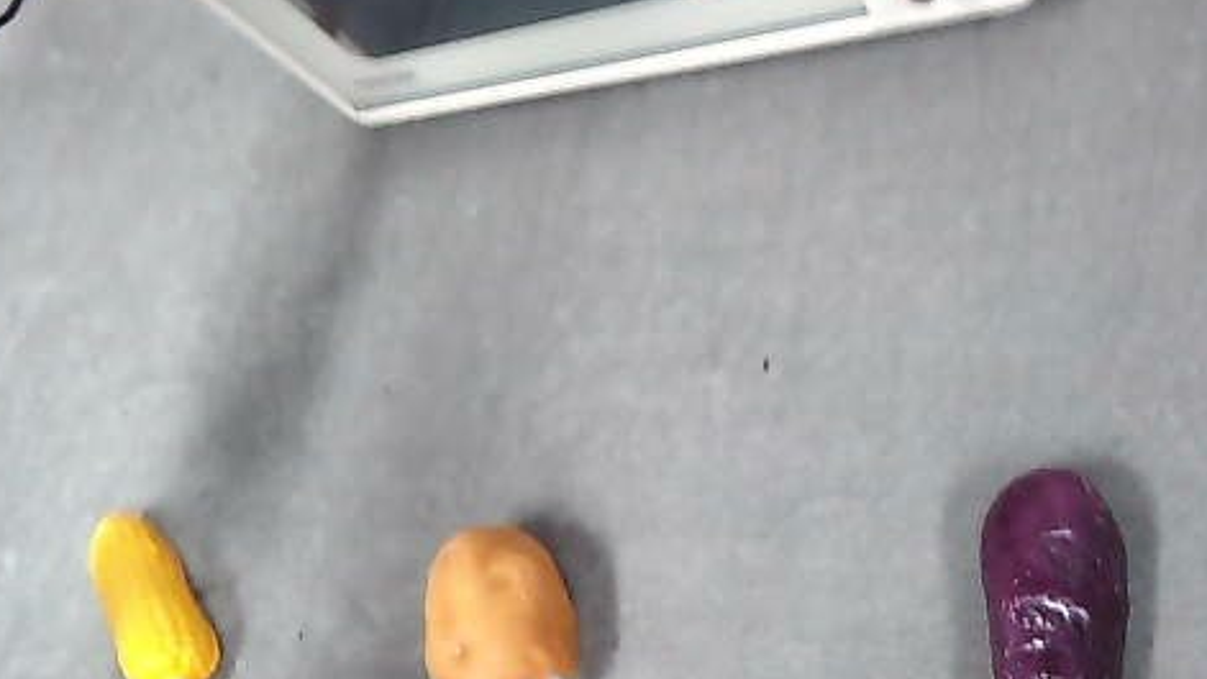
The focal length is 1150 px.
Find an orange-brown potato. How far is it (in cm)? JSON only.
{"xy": [500, 618], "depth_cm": 46.8}
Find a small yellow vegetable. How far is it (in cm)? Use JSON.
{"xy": [165, 636], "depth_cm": 60.3}
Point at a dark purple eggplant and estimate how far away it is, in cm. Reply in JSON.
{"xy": [1054, 547], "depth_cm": 37.3}
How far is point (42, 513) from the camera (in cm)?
75.0
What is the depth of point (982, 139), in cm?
47.1
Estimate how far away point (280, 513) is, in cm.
63.2
